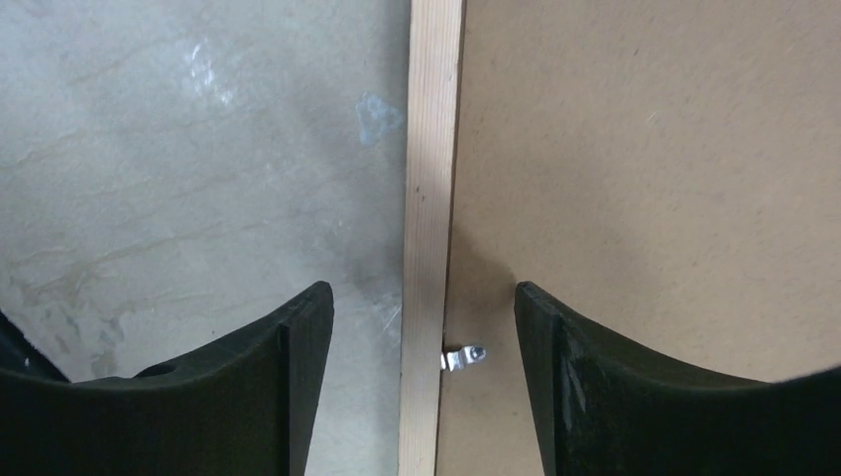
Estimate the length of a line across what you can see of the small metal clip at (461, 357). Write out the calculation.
Actual span ≈ 1.9 cm
Opposite edges: (440, 362), (486, 352)
Span in pixels = sqrt((486 - 440)^2 + (362 - 352)^2) = 47 px
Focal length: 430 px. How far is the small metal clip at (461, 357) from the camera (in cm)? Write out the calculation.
Depth = focal length * actual span / span in pixels = 430 * 1.9 / 47 = 17.4 cm
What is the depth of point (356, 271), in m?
0.168
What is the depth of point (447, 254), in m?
0.157
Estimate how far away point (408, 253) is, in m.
0.148
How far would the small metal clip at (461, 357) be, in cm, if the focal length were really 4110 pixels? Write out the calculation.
Depth = focal length * actual span / span in pixels = 4110 * 1.9 / 47 = 166.1 cm
